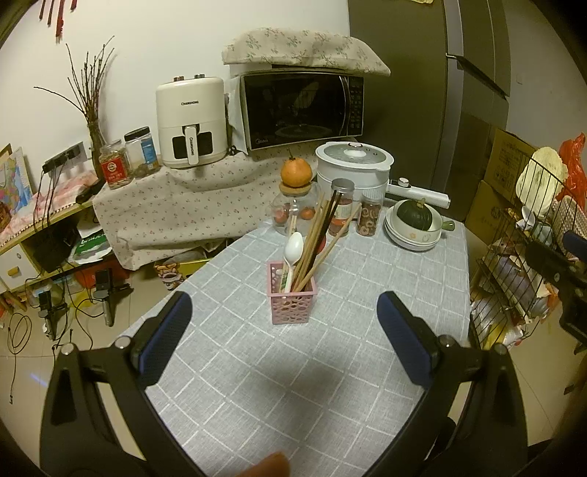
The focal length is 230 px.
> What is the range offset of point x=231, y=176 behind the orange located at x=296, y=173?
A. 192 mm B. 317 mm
A. 192 mm
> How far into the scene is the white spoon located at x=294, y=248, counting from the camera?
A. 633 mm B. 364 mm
B. 364 mm
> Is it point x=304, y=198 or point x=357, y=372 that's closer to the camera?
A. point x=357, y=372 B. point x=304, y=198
A. point x=357, y=372
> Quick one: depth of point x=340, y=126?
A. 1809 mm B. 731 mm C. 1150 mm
B. 731 mm
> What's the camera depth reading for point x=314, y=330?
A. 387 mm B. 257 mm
A. 387 mm
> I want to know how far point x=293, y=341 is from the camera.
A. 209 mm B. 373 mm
B. 373 mm
